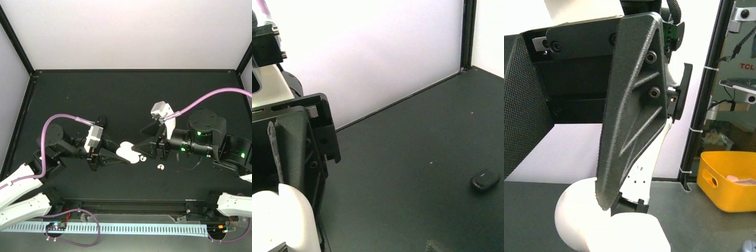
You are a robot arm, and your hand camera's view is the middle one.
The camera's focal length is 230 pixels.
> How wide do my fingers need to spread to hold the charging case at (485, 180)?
Probably around 41 mm.
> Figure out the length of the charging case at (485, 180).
That's around 66 mm.
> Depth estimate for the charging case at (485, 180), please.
492 mm from the camera.
